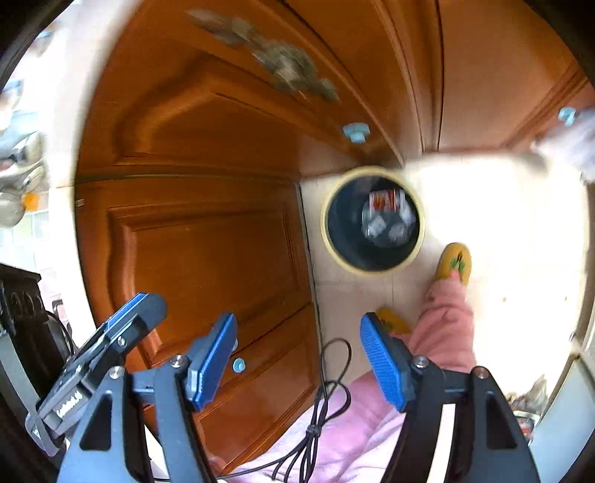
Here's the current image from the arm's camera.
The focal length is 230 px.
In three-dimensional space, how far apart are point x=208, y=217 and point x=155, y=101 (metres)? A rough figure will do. 0.34 m.
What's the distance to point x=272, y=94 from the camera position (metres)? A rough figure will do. 0.17 m.
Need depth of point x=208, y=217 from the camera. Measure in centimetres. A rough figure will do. 46 cm.
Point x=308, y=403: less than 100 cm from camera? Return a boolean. True
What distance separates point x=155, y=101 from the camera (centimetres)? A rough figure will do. 13 cm.
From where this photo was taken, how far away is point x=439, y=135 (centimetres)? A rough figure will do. 33 cm.
